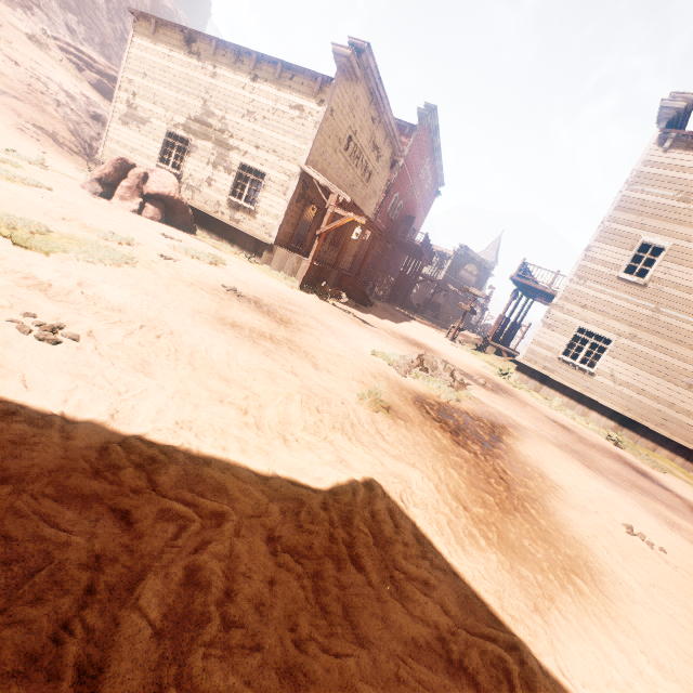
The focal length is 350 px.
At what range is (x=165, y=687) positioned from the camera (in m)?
1.28

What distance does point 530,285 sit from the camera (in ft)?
63.4

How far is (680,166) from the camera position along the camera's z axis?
13.1 meters

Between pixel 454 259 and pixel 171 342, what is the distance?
41.4 meters

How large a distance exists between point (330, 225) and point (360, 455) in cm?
965

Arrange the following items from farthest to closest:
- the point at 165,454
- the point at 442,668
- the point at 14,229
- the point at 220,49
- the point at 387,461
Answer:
1. the point at 220,49
2. the point at 14,229
3. the point at 387,461
4. the point at 165,454
5. the point at 442,668

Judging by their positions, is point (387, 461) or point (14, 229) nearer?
point (387, 461)

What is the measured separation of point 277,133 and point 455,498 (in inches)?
569

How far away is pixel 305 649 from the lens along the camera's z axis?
1598 millimetres

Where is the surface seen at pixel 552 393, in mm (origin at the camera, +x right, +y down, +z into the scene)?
(8953, 2044, 15039)

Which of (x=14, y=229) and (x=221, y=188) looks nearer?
(x=14, y=229)

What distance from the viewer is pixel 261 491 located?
241 centimetres

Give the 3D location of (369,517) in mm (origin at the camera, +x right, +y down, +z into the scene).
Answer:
(178, 1305, 2652)

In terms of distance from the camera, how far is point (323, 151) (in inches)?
548

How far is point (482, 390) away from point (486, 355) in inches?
412

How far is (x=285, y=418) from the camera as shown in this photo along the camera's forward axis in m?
3.49

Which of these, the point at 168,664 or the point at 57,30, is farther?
the point at 57,30

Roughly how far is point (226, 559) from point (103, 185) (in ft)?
46.8

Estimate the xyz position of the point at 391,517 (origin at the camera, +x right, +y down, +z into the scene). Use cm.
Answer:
(36, 137, 278)

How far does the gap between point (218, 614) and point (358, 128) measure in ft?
58.7

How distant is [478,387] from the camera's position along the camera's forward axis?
10.3 m

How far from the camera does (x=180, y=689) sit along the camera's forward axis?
1.30 m

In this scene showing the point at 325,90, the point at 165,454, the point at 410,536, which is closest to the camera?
the point at 165,454
